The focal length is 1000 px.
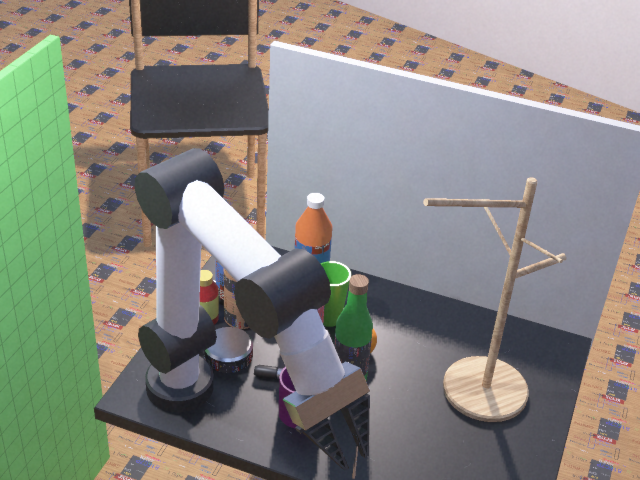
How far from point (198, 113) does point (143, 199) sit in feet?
5.952

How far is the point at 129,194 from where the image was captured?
141.02 inches

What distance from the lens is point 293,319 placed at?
1261 millimetres

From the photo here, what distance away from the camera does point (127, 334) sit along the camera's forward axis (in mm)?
3023

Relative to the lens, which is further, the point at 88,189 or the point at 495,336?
the point at 88,189

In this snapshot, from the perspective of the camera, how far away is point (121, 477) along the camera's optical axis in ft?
8.554

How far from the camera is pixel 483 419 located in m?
1.645

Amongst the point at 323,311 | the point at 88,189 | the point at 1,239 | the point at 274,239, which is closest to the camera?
the point at 323,311

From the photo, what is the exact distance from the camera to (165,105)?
10.475 feet

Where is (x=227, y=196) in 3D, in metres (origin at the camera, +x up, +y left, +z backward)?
(0.157, 0.334, -3.604)

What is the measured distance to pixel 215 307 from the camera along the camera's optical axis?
177.6cm

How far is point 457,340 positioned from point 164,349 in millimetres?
551

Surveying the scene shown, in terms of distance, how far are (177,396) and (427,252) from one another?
0.728 m

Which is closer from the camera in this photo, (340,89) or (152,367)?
(152,367)

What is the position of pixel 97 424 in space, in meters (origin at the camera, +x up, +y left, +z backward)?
(-0.467, 0.563, -2.526)

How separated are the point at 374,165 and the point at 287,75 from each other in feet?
0.836

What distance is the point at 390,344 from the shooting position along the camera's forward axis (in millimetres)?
1782
